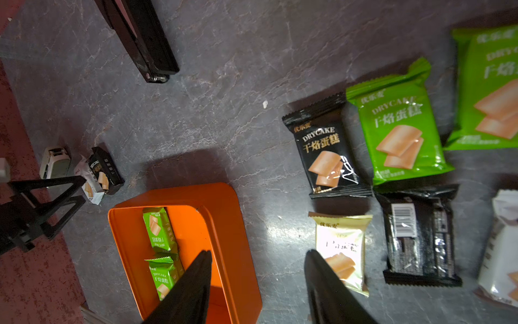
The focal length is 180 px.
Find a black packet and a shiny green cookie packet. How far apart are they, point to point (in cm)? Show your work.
Black packet: pixel (315, 126), depth ≈ 15.9 cm
Shiny green cookie packet: pixel (391, 100), depth ≈ 13.5 cm
Gap across the image ≈ 5.0 cm
Depth gap = 15.9 - 13.5 = 2.4 cm
Distance = sqrt(gap across the image^2 + depth gap^2) = sqrt(5.0^2 + 2.4^2) = 5.5 cm
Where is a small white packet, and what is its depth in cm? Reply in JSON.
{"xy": [92, 189], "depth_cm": 35.2}
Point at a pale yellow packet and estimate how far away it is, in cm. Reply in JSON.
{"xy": [340, 231], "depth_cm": 17.0}
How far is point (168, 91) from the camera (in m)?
0.242
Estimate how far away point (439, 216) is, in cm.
13.8
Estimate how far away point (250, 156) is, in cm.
21.1
